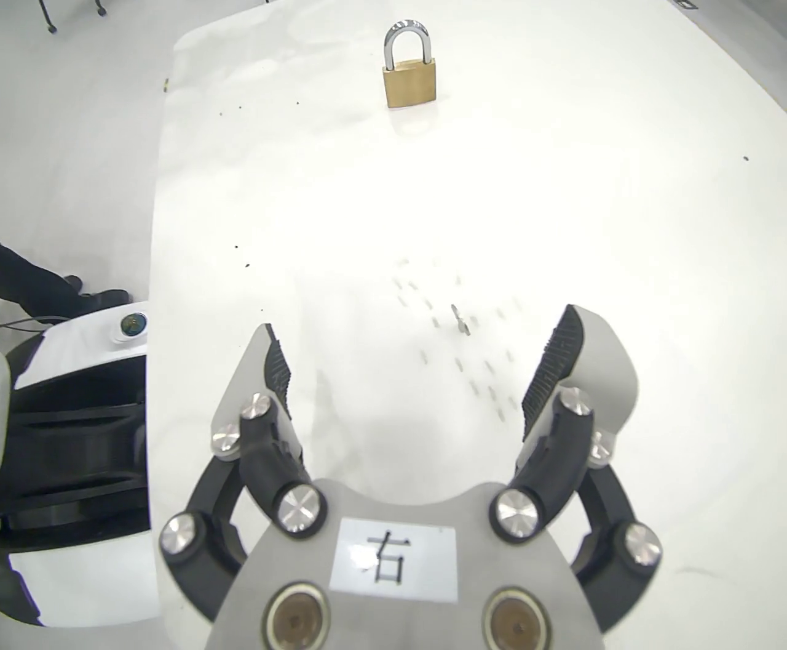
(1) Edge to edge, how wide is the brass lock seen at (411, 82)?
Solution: Approximately 4.1 cm
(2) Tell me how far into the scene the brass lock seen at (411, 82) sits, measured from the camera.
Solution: Approximately 24.5 cm
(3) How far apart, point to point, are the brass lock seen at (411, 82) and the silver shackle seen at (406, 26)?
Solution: Approximately 3.9 cm
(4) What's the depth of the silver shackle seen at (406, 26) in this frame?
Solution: Approximately 21.5 cm
